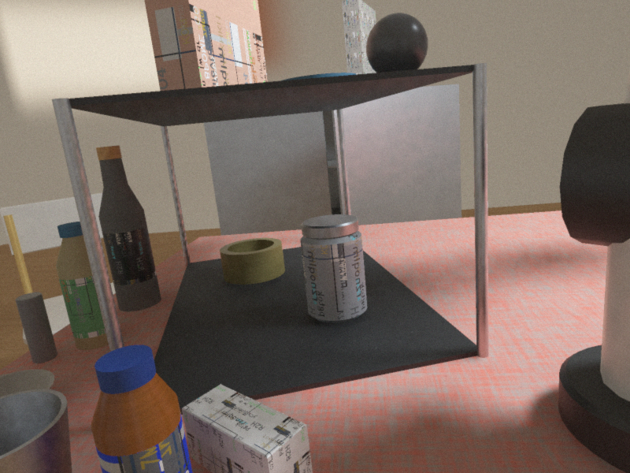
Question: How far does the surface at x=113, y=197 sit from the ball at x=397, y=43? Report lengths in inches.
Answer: About 16.7 inches.

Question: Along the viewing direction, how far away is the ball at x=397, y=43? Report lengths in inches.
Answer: About 14.9 inches.

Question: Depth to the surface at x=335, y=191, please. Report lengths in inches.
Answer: About 71.2 inches.

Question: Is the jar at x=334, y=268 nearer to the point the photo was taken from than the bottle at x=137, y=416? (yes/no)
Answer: No.

